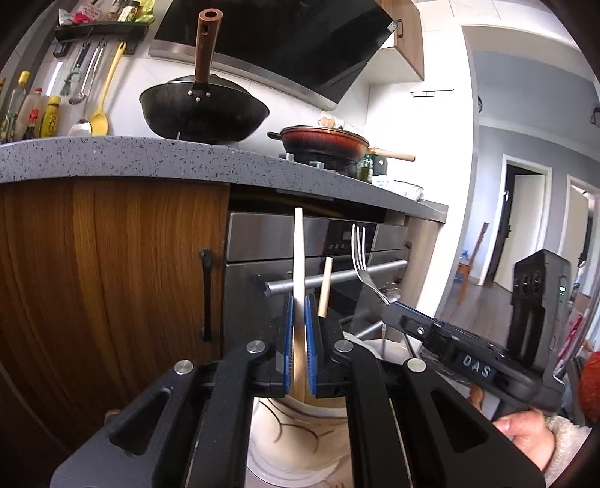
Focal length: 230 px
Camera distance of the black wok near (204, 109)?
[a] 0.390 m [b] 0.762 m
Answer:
a
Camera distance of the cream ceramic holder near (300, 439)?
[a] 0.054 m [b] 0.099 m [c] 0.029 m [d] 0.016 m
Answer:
b
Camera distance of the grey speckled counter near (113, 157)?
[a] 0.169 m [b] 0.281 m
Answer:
a
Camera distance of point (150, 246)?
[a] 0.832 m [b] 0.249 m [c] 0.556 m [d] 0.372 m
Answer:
b
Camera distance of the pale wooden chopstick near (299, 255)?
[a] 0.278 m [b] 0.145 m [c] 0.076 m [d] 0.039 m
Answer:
b
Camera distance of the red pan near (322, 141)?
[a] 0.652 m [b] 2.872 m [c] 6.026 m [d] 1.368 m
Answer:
a
